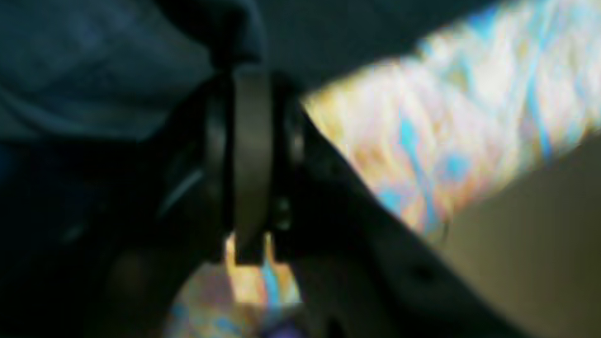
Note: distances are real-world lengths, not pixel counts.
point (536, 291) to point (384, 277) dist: 180 cm
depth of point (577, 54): 26 cm
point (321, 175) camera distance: 8 cm
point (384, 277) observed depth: 6 cm
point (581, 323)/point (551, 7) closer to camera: Point (551, 7)
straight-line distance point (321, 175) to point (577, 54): 24 cm
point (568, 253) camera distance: 169 cm
